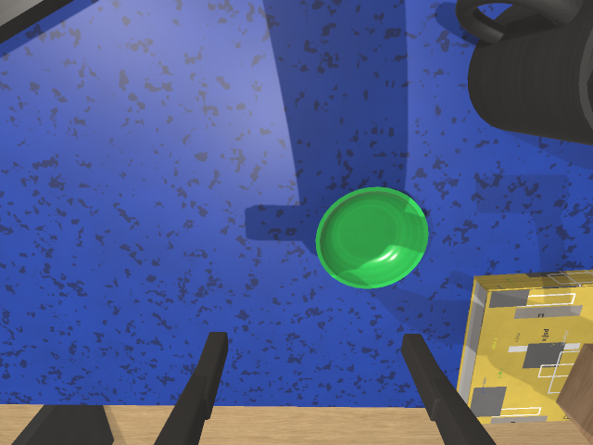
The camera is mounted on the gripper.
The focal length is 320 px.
**Question:** Between the mug near (533, 67) and the point at (497, 382), how much farther out is the latter (mm)? Roughly is fine.
**Answer:** about 128 mm

**Question:** Camera distance of the bowl near (372, 237) (mm)? Roughly is fine.
**Answer:** about 244 mm

**Question:** Any idea how far the point at (85, 29) is from the bowl near (372, 237) (mm)? Roughly is fine.
**Answer:** about 235 mm

**Question:** Which is further off, the point at (12, 222) or the point at (8, 388)?
**Answer:** the point at (8, 388)

